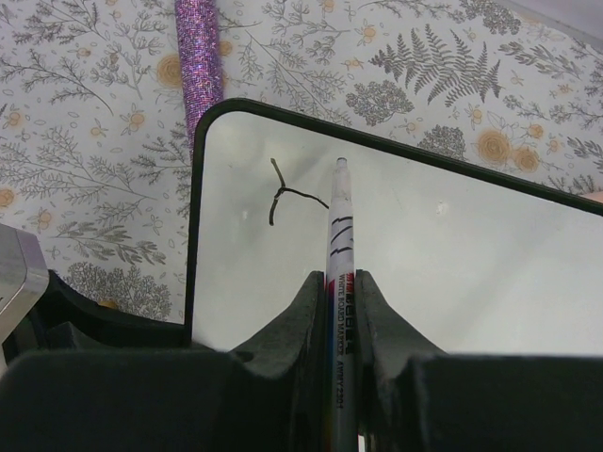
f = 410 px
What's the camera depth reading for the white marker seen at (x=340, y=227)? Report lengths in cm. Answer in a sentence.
The depth is 13.9 centimetres.
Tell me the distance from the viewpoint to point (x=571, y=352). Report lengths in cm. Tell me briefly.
Roughly 24.2 centimetres from the viewpoint.
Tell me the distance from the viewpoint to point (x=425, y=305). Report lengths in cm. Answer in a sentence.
That's 24.4 centimetres.
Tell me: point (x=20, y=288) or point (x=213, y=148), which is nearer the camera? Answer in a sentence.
The nearer one is point (x=20, y=288).
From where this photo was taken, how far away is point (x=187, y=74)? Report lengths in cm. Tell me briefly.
Approximately 41.2 centimetres.
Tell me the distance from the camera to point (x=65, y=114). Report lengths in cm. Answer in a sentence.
Point (x=65, y=114) sits about 43.9 centimetres away.
